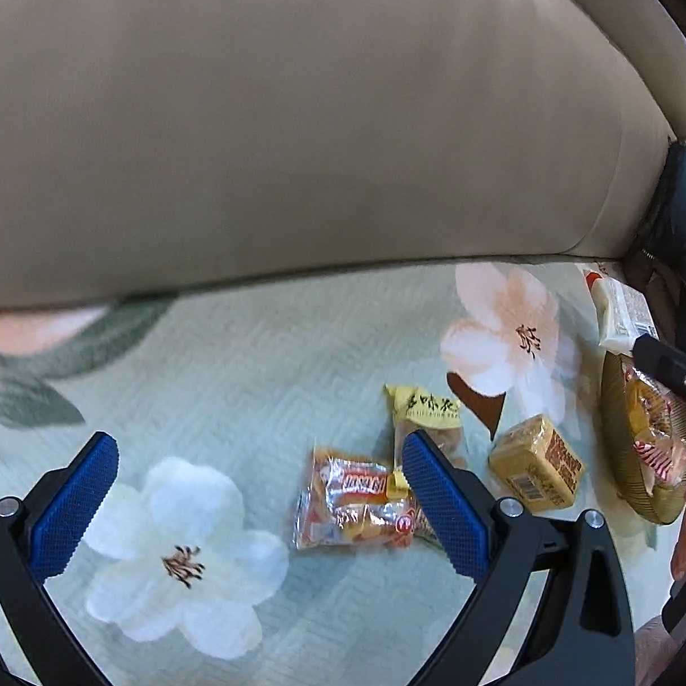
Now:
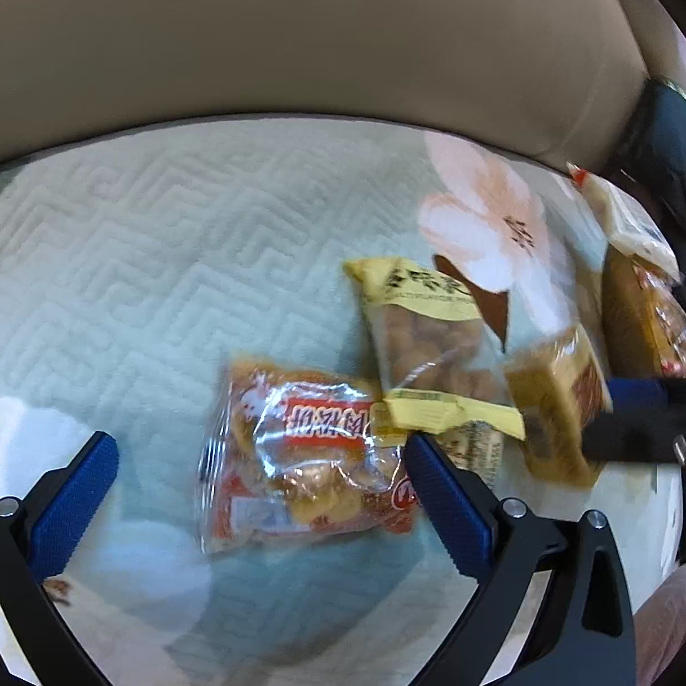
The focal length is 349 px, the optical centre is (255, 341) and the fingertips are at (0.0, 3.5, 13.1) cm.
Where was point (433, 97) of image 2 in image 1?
[465, 235]
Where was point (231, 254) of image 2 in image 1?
[316, 380]
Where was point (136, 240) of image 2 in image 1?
[257, 368]
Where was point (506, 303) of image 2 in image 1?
[502, 403]
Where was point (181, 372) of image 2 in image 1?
[285, 451]
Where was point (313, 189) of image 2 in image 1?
[367, 333]
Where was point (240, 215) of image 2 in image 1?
[321, 354]
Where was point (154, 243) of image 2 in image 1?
[268, 371]
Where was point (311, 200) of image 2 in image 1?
[366, 342]
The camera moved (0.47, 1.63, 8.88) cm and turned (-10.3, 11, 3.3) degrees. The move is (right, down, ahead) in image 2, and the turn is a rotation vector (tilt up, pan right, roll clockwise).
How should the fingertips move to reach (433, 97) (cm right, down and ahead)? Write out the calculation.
Same point in image 1: (465, 235)
Lens distortion: too large to triangulate
Estimated depth: about 17.0 cm
Right of the camera: about 12.2 cm
Down from the camera: about -16.7 cm
From the fingertips = (right, down, depth) - fingertips = (12.2, -16.7, 17.0) - (0.0, 3.5, 13.1) = (12.2, -20.2, 3.9) cm
Between the fingers? no
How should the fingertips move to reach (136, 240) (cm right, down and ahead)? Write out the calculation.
Same point in image 1: (257, 368)
Lens distortion: too large to triangulate
Estimated depth: about 11.5 cm
Right of the camera: about -4.2 cm
Down from the camera: about -3.6 cm
From the fingertips = (right, down, depth) - fingertips = (-4.2, -3.6, 11.5) - (0.0, 3.5, 13.1) = (-4.2, -7.1, -1.6) cm
Between the fingers? no
